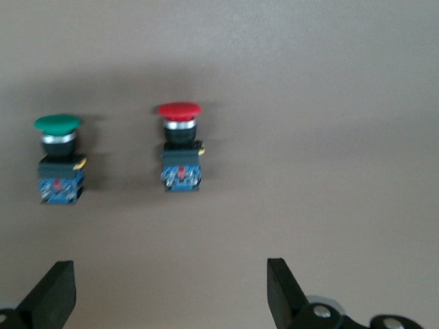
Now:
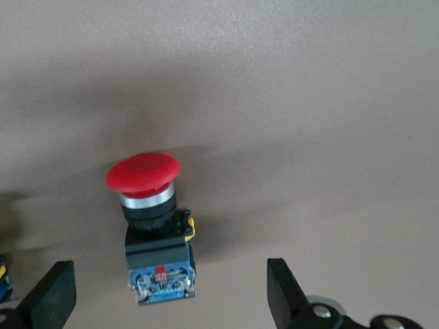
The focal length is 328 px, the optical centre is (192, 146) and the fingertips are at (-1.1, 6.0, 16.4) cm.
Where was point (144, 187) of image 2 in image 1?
[179, 115]
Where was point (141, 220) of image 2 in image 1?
[174, 137]
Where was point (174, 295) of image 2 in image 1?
[186, 188]
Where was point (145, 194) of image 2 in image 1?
[179, 120]
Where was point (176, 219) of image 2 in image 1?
[194, 144]
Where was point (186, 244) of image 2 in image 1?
[198, 156]
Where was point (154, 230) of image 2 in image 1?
[181, 144]
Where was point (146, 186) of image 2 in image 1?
[180, 115]
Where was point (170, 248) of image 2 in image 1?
[189, 156]
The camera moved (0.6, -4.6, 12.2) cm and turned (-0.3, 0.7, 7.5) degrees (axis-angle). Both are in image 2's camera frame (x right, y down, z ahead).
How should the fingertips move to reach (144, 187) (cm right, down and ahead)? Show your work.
Match in image 1: (179, 115)
Lens distortion: small
Without the rotation = (179, 115) rotated by (0.3, -0.7, -7.5) degrees = (171, 115)
Disparity in y = 115 - 187 = -72 px
Pixels from centre = 115 - 146 = -31 px
Depth = (focal length × move down - pixels from centre × move ahead) / disparity = (328 × (-4.6) - (-31) × 12.2) / (-72) = (-1508.8 - (-378.2)) / (-72) = -1130.6 / (-72) = 15.7 cm
Right of the camera = (x - centre x) × depth / focal length = (144 - 192) × 15.7 / 328 = -2.3 cm
Down from the camera = (y - centre y) × depth / focal length = (187 - 146) × 15.7 / 328 = 2.0 cm
Offset = (right, down, depth) - fingertips = (-2.3, 2.0, 15.7) - (-1.1, 6.0, 16.4) = (-1.2, -4.0, -0.7) cm
Would closing now pinch that exact spot? no
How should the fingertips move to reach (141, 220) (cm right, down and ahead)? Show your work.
Match in image 1: (174, 137)
Lens distortion: small
Without the rotation = (174, 137) rotated by (0.3, -0.7, -7.5) degrees = (169, 138)
Disparity in y = 138 - 220 = -82 px
Pixels from centre = 138 - 146 = -8 px
Depth = (focal length × move down - pixels from centre × move ahead) / disparity = (328 × (-4.6) - (-8) × 12.2) / (-82) = (-1508.8 - (-97.6)) / (-82) = -1411.2 / (-82) = 17.2 cm
Right of the camera = (x - centre x) × depth / focal length = (141 - 192) × 17.2 / 328 = -2.7 cm
Down from the camera = (y - centre y) × depth / focal length = (220 - 146) × 17.2 / 328 = 3.9 cm
Offset = (right, down, depth) - fingertips = (-2.7, 3.9, 17.2) - (-1.1, 6.0, 16.4) = (-1.6, -2.1, 0.8) cm
Would closing now pinch that exact spot? no
